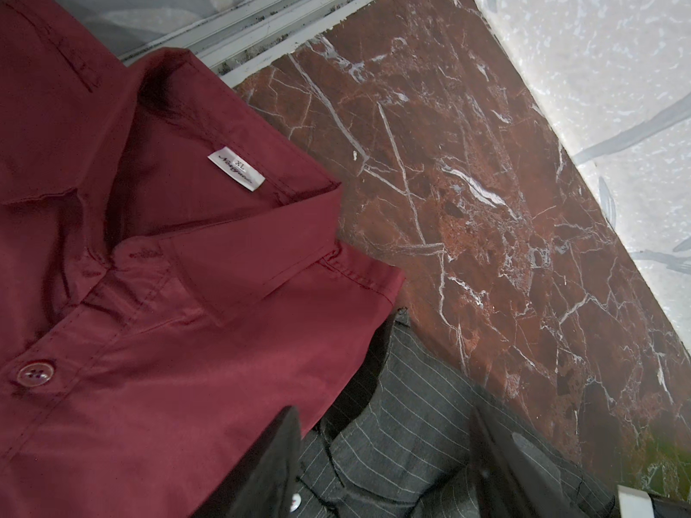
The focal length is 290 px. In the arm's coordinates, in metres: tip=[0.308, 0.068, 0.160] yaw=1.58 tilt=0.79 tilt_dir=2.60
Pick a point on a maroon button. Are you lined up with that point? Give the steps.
Maroon button: pixel (39, 371)
Where the gripper would land if lowered vertically: (305, 372)
Gap right in the image ≈ -0.126 m
Gap up in the image ≈ 0.010 m
Image right, in the arm's axes = (cos(yaw), sin(yaw)) = (cos(1.58), sin(1.58)) = (-0.009, 1.000)
Image up, in the arm's axes = (-sin(yaw), cos(yaw)) = (-1.000, -0.009)
Move = gap right × image right + gap up × image up = -0.126 × (-0.009, 1.000) + 0.010 × (-1.000, -0.009) = (-0.009, -0.126) m
Goal = tip + move = (0.308, 0.068) + (-0.009, -0.126) = (0.299, -0.058) m
Distance to move = √((-0.009)² + (-0.126)²) = 0.126 m
Lined up (within 0.02 m)? 0.126 ≥ 0.02, so no
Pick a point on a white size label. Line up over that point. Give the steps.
White size label: pixel (229, 162)
Where the gripper would land if lowered vertically: (305, 372)
Gap right in the image ≈ -0.054 m
Gap up in the image ≈ 0.129 m
Image right, in the arm's axes = (cos(yaw), sin(yaw)) = (cos(1.58), sin(1.58)) = (-0.009, 1.000)
Image up, in the arm's axes = (-sin(yaw), cos(yaw)) = (-1.000, -0.009)
Move = gap right × image right + gap up × image up = -0.054 × (-0.009, 1.000) + 0.129 × (-1.000, -0.009) = (-0.129, -0.055) m
Goal = tip + move = (0.308, 0.068) + (-0.129, -0.055) = (0.179, 0.013) m
Distance to move = √((-0.129)² + (-0.055)²) = 0.140 m
Lined up already (within 0.02 m)? 0.140 ≥ 0.02, so no
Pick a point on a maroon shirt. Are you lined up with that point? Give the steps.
Maroon shirt: pixel (177, 306)
Where the gripper would land if lowered vertically: (305, 372)
Gap right in the image ≈ -0.074 m
Gap up in the image ≈ 0.040 m
Image right, in the arm's axes = (cos(yaw), sin(yaw)) = (cos(1.58), sin(1.58)) = (-0.009, 1.000)
Image up, in the arm's axes = (-sin(yaw), cos(yaw)) = (-1.000, -0.009)
Move = gap right × image right + gap up × image up = -0.074 × (-0.009, 1.000) + 0.040 × (-1.000, -0.009) = (-0.039, -0.074) m
Goal = tip + move = (0.308, 0.068) + (-0.039, -0.074) = (0.269, -0.006) m
Distance to move = √((-0.039)² + (-0.074)²) = 0.084 m
Lined up (within 0.02 m)? 0.084 ≥ 0.02, so no
